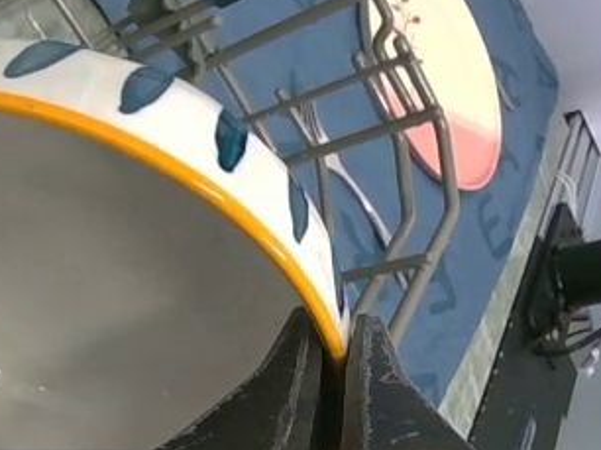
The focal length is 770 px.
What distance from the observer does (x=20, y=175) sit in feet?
0.505

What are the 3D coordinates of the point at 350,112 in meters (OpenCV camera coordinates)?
(0.035, -0.076, 0.528)

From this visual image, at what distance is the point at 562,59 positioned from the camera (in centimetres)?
91.9

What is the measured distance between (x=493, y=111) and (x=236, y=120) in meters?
0.615

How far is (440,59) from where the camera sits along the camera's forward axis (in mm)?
650

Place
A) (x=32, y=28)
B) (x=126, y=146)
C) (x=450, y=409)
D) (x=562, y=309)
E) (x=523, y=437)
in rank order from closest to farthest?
(x=126, y=146) < (x=32, y=28) < (x=450, y=409) < (x=523, y=437) < (x=562, y=309)

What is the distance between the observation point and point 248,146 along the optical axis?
4.93 inches

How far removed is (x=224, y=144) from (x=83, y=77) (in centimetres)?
2.2

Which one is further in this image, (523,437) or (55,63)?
(523,437)

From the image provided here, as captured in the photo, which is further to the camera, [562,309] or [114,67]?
[562,309]

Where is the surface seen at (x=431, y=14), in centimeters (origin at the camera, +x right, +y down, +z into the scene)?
(11.3, -18.0, 65.6)

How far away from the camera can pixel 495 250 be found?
0.662m

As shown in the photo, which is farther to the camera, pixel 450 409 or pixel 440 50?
pixel 440 50

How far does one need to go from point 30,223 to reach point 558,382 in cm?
63.6

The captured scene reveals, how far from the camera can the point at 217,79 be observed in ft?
1.417

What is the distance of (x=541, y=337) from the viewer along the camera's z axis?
2.239 feet

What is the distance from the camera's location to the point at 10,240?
0.547 feet

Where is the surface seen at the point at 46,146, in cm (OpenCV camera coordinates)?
(-4.7, -1.5, 14.8)

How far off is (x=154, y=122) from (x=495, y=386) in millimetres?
548

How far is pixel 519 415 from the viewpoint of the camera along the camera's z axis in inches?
24.65

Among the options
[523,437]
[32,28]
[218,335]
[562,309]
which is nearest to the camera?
[218,335]

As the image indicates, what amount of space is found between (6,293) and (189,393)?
0.045 metres

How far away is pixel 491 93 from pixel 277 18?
29.5 cm
